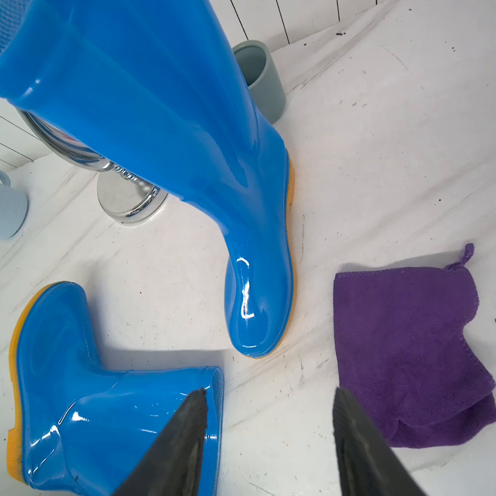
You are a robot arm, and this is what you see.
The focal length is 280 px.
Which side of the fingers is the dark-purple cloth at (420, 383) on, and how far over? Measure in cm.
right by 13.2 centimetres
Given the gripper's current pointing direction, how far ahead of the fingertips is the dark-purple cloth? Measure in cm.
10.6 centimetres
Specify the displacement of the fingertips to the boot at (93, 416), resolved along the gripper's left-right, up-down and forward-back axes. Measure in cm.
left by 21.8 centimetres, down by 23.9 centimetres, forward by 15.5 centimetres
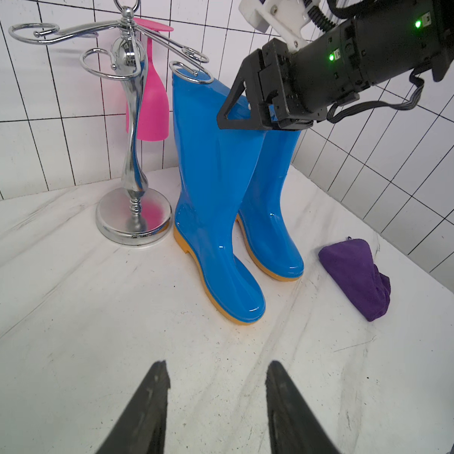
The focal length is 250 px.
Which side of the fingers is the boot at (217, 153) on, and how far over? Measure in cm.
right by 1.4 centimetres
Given the gripper's current pointing direction, how far ahead of the fingertips is the boot at (217, 153)? Measure in cm.
27.9 centimetres
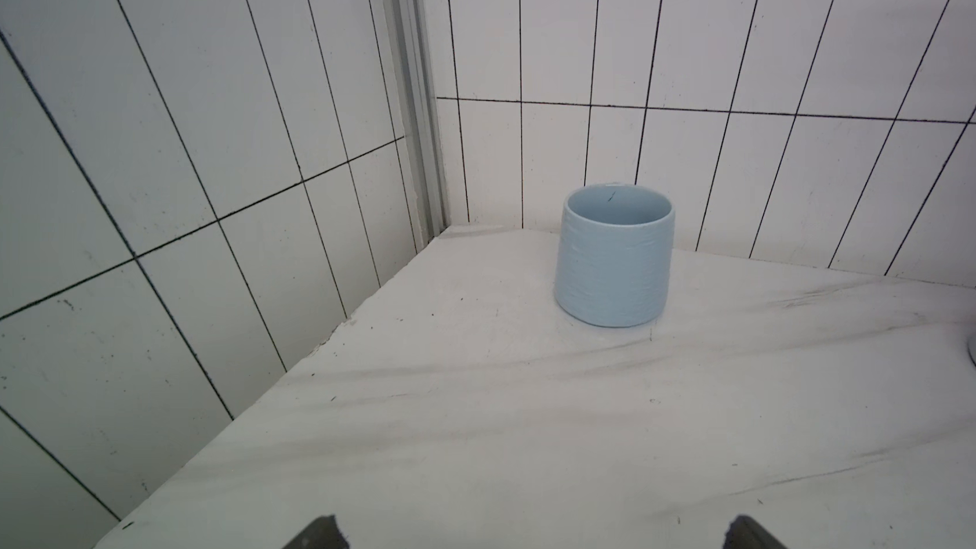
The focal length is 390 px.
Which side of the fingers is the grey cup on, and how far over? Measure in cm.
right by 8.9 centimetres
Given the gripper's current pointing direction, how far ahead of the fingertips is the grey cup? Measure in cm.
22.3 centimetres
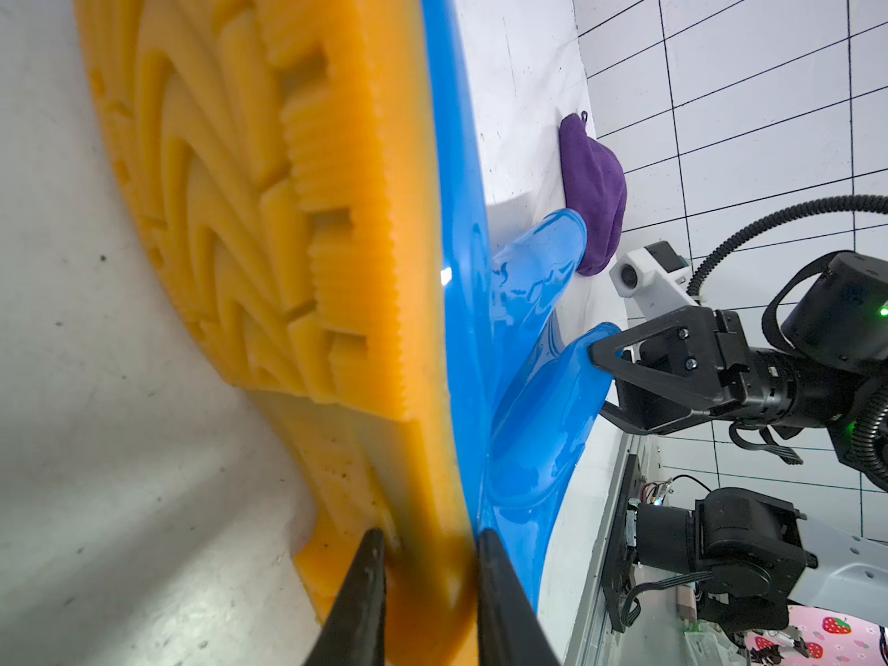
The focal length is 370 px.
Which side of the fingers is the purple cloth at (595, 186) on, and how far over? Measure in cm.
right by 18.4 centimetres
Given the gripper's current pointing direction, how far ahead of the fingertips is the purple cloth? Measure in cm.
33.8 centimetres
